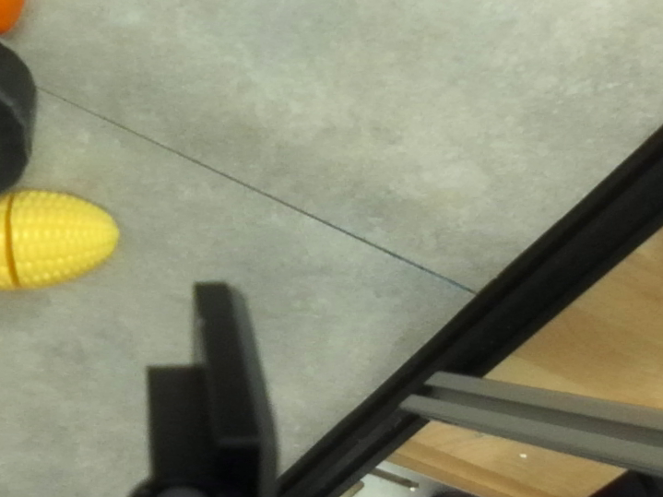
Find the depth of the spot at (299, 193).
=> approximately 39.3cm
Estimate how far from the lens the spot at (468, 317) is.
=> approximately 44.1cm
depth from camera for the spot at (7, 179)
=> approximately 33.9cm
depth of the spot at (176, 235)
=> approximately 40.2cm
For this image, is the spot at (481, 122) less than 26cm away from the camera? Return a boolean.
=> false
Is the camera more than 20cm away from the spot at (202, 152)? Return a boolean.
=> true
